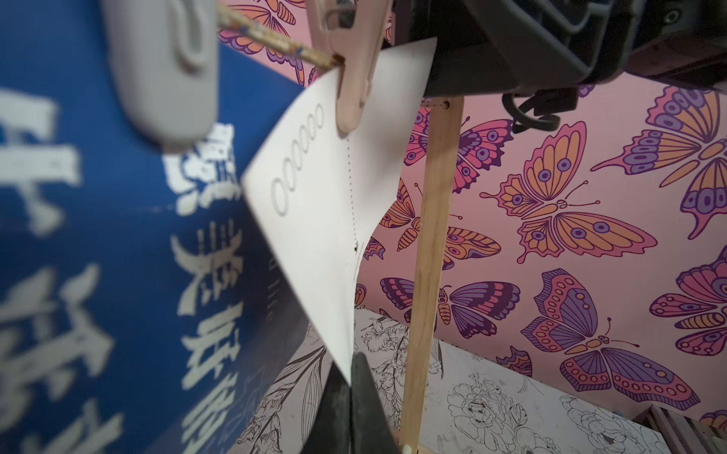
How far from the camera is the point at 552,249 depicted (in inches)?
19.73

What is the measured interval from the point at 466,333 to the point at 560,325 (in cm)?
18.9

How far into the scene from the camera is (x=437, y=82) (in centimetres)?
14.0

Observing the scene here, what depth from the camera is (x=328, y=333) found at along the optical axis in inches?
2.90

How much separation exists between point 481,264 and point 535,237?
0.385 ft

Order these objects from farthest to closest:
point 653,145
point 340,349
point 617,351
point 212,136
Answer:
point 617,351 > point 653,145 > point 340,349 > point 212,136

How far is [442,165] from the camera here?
0.24 m

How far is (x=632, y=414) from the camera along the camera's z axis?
1.601ft

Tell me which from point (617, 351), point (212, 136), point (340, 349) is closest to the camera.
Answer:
point (212, 136)

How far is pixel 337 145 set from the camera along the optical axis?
3.57 inches

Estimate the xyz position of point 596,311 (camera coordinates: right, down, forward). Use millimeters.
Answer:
(468, 159, 487)

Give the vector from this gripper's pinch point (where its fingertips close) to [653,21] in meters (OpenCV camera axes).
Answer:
(0.114, -0.121, 0.001)

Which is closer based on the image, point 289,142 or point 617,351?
point 289,142

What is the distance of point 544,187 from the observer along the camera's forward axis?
48.7 centimetres

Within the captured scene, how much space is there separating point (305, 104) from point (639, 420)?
78.5 cm

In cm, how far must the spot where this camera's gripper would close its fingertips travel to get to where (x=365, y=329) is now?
56.6

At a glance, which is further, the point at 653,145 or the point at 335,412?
the point at 653,145

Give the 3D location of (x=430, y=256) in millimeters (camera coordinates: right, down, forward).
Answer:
(82, 34, 268)

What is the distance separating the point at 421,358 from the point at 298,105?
322 mm

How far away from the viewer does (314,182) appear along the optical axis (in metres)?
0.07

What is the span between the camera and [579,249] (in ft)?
1.57

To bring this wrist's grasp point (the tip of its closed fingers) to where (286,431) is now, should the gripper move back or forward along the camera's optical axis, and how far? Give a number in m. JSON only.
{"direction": "forward", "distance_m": 0.307}

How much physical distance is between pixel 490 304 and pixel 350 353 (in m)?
0.60

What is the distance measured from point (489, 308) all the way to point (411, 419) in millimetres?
341

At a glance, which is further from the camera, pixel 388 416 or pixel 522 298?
pixel 522 298

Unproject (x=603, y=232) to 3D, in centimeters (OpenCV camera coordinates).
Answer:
(45.3, 1.7, 45.8)

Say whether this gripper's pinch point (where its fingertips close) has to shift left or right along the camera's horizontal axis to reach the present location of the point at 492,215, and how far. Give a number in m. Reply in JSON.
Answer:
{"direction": "right", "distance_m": 0.298}
